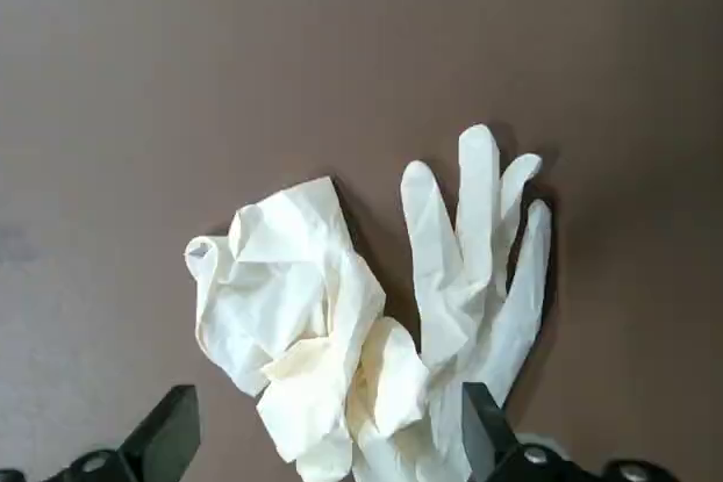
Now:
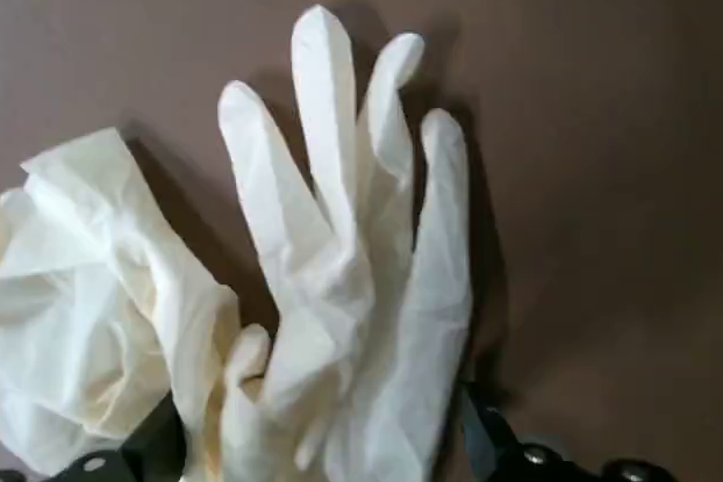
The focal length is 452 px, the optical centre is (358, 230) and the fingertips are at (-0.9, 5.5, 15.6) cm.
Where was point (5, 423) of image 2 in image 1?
[227, 354]
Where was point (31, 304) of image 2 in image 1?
[256, 281]
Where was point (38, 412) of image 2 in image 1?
[256, 350]
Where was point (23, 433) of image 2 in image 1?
[241, 362]
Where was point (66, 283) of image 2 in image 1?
[279, 271]
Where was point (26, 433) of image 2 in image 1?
[243, 362]
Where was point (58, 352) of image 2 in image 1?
[272, 315]
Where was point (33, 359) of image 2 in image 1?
[257, 317]
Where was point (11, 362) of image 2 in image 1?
[242, 316]
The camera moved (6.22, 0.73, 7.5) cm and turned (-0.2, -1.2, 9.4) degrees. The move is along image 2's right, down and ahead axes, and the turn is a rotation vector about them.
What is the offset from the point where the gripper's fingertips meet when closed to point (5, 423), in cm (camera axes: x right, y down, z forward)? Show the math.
In image 1: (227, 354)
Lens distortion: small
Without the rotation = (227, 354) rotated by (0.2, 1.2, -9.4) degrees = (259, 370)
Shift in x = 259 - 5 = 254 px
Pixels from centre = 259 - 358 = -99 px
Depth = (focal length × move right - pixels from centre × move ahead) / shift = (452 × 6.22 - (-99) × 7.5) / 254 = (2811.44 - (-742.5)) / 254 = 3553.94 / 254 = 14.0 cm
Right of the camera = (x - centre x) × depth / focal length = (5 - 358) × 14.0 / 452 = -10.9 cm
Down from the camera = (y - centre y) × depth / focal length = (423 - 230) × 14.0 / 452 = 6.0 cm
Offset = (right, down, depth) - fingertips = (-10.9, 6.0, 14.0) - (-0.9, 5.5, 15.6) = (-10.0, 0.5, -1.6) cm
Between the fingers? no
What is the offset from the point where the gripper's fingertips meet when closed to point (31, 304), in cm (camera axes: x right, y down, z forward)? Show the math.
In image 1: (256, 281)
Lens distortion: small
Without the rotation = (256, 281) rotated by (0.2, 1.2, -9.4) degrees = (275, 294)
Shift in x = 275 - 31 = 244 px
Pixels from centre = 275 - 358 = -83 px
Depth = (focal length × move right - pixels from centre × move ahead) / shift = (452 × 6.22 - (-83) × 7.5) / 244 = (2811.44 - (-622.5)) / 244 = 3433.94 / 244 = 14.1 cm
Right of the camera = (x - centre x) × depth / focal length = (31 - 358) × 14.1 / 452 = -10.2 cm
Down from the camera = (y - centre y) × depth / focal length = (304 - 230) × 14.1 / 452 = 2.3 cm
Offset = (right, down, depth) - fingertips = (-10.2, 2.3, 14.1) - (-0.9, 5.5, 15.6) = (-9.3, -3.2, -1.5) cm
Between the fingers? no
